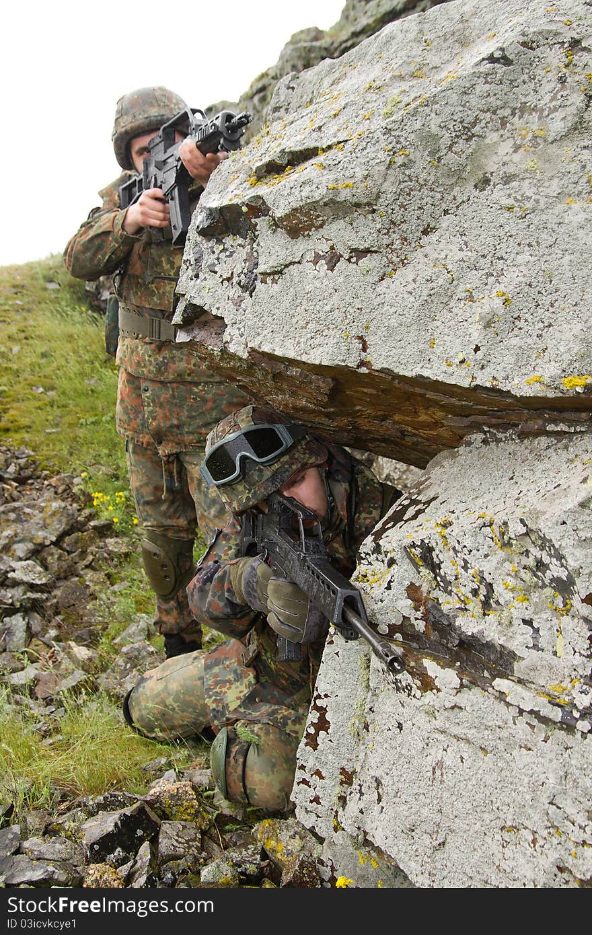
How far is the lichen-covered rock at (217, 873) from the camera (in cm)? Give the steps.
Edges: (200, 874), (238, 874)
Real span ≈ 12.2 cm
Apparent span = 238 − 200 = 38 px
Focal length ≈ 680 px
Distance from the camera = focal length × real span / apparent span = 680 × 12.2 / 38 = 218.3 cm
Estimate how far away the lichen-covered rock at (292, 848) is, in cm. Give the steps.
Edges: (275, 818), (311, 888)
Real span ≈ 25.6 cm
Apparent span = √((311 − 275)² + (888 − 818)²) = 79 px
Distance from the camera = focal length × real span / apparent span = 680 × 25.6 / 79 = 220.4 cm
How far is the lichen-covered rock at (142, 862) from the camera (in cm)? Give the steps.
Edges: (146, 841), (149, 888)
Real span ≈ 14.8 cm
Apparent span = √((149 − 146)² + (888 − 841)²) = 47 px
Distance from the camera = focal length × real span / apparent span = 680 × 14.8 / 47 = 214.1 cm
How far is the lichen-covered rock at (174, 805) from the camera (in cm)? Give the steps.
Edges: (145, 798), (211, 816)
Real span ≈ 25.2 cm
Apparent span = √((211 − 145)² + (816 − 798)²) = 68 px
Distance from the camera = focal length × real span / apparent span = 680 × 25.2 / 68 = 252.0 cm
